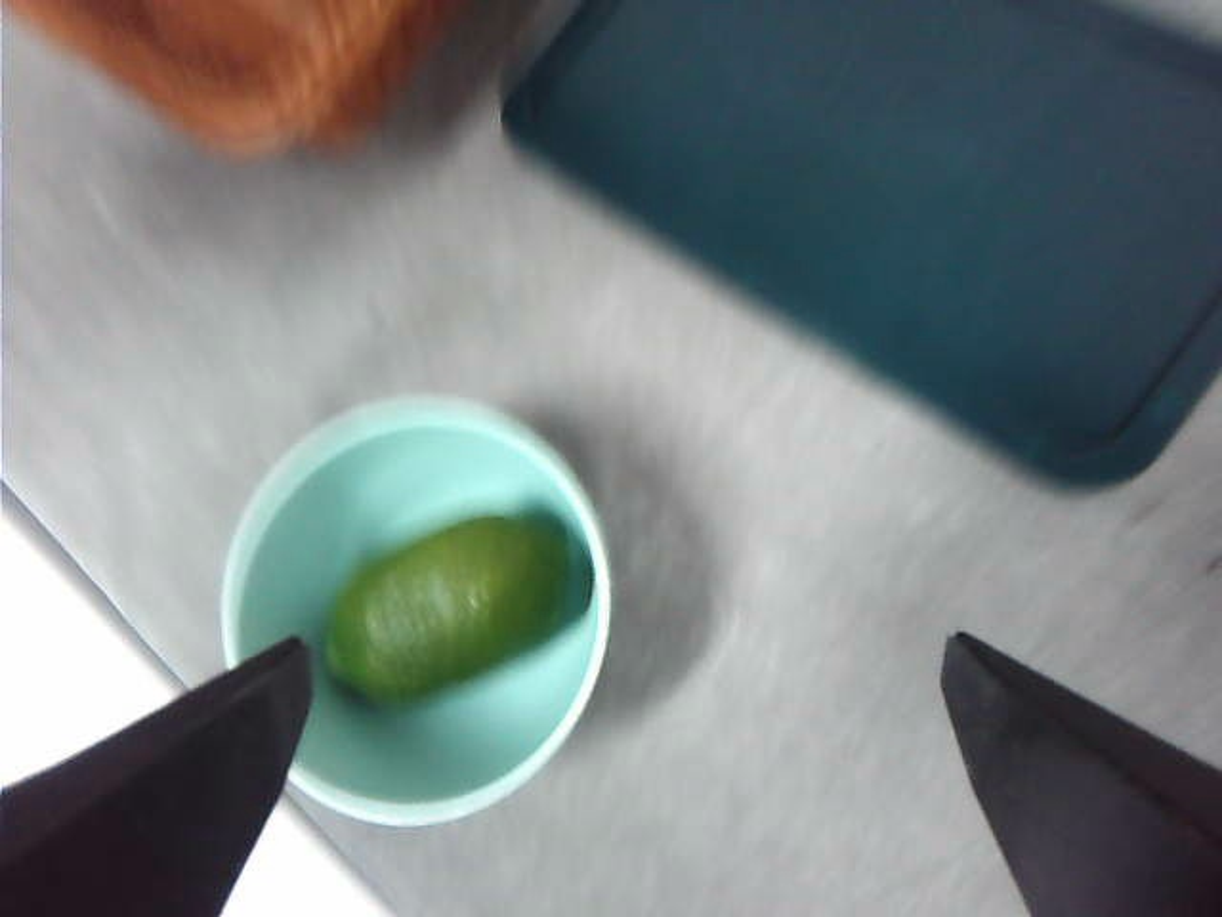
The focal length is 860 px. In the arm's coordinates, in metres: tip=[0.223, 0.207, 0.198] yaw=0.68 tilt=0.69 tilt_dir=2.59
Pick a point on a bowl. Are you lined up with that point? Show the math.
Bowl: at (388, 472)
Spot straight below the gripper: (761, 682)
Offset right in the image ≈ -0.117 m
Offset up in the image ≈ 0.067 m
Image right, in the arm's axes = (cos(yaw), sin(yaw)) = (cos(0.68), sin(0.68)) = (0.778, 0.629)
Image up, in the arm's axes = (-sin(yaw), cos(yaw)) = (-0.629, 0.778)
Move = offset right × image right + offset up × image up = -0.117 × (0.778, 0.629) + 0.067 × (-0.629, 0.778) = (-0.133, -0.021) m
New position = tip + move = (0.223, 0.207) + (-0.133, -0.021) = (0.090, 0.186) m
Distance to move = √((-0.133)² + (-0.021)²) = 0.135 m
Lined up (within 0.02 m)? 0.135 ≥ 0.02, so no
